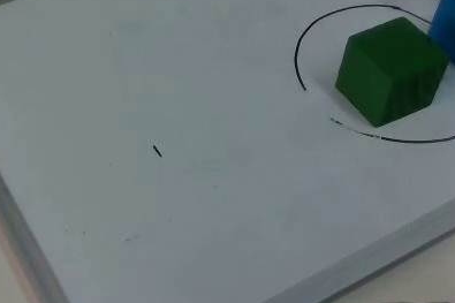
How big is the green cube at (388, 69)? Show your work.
True size ~ 7.5 cm
Endpoints: (354, 35), (426, 106)
Size in pixels = sqrt((426 - 354)**2 + (106 - 35)**2) = 101 px
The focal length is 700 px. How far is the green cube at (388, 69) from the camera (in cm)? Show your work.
Distance = focal length * true size / size in pixels = 700 * 7.5 / 101 = 52.0 cm
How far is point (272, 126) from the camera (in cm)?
51.7
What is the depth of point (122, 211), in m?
0.474
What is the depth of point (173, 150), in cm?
50.7
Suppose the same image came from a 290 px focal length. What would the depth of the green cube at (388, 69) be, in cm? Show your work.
Distance = focal length * true size / size in pixels = 290 * 7.5 / 101 = 21.5 cm
